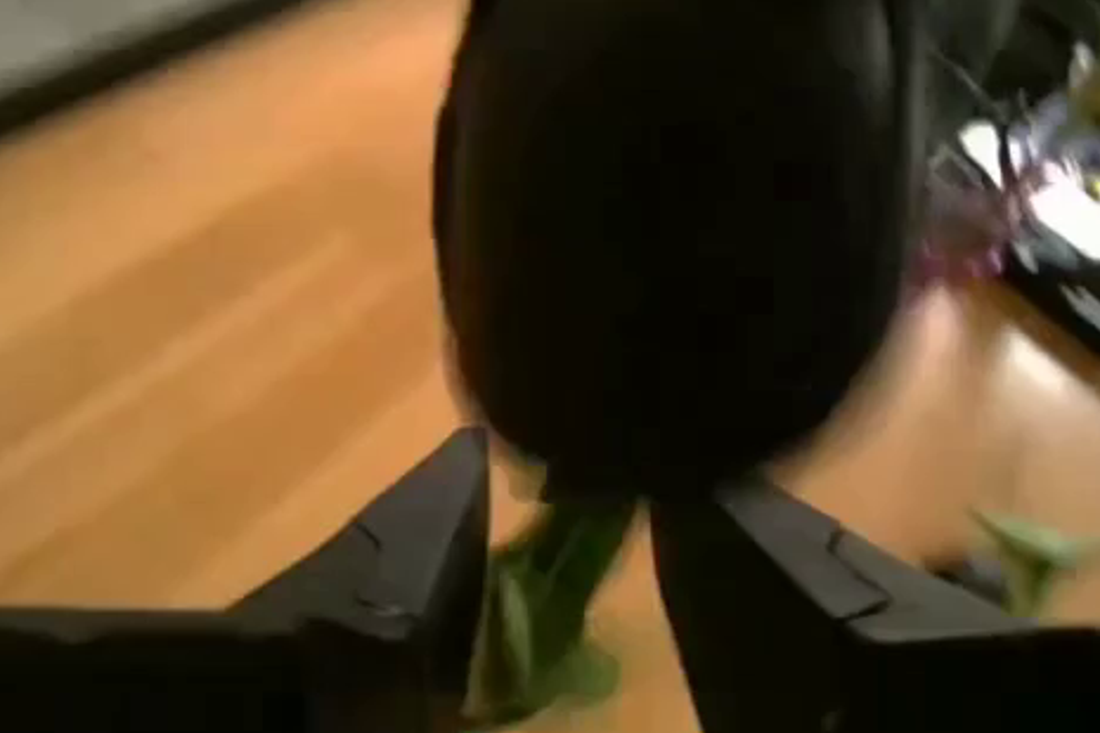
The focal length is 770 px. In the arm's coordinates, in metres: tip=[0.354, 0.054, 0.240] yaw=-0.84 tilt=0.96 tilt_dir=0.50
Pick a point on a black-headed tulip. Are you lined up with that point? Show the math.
Black-headed tulip: pixel (663, 180)
Where the gripper would land, going straight down: (548, 464)
Error right in the image ≈ -0.008 m, ignoring height (the point only appears right of the landing spot because of the viewpoint)
Error up in the image ≈ 0.007 m
Image right, in the arm's axes = (cos(yaw), sin(yaw)) = (cos(-0.84), sin(-0.84)) = (0.667, -0.745)
Image up, in the arm's axes = (-sin(yaw), cos(yaw)) = (0.745, 0.667)
Move = error right × image right + error up × image up = -0.008 × (0.667, -0.745) + 0.007 × (0.745, 0.667) = (0.000, 0.011) m
Target = tip + move = (0.354, 0.054) + (0.000, 0.011) = (0.354, 0.065) m
Length of the move = √(0.000² + 0.011²) = 0.011 m
Lined up (within 0.02 m)? 0.011 < 0.02, so yes
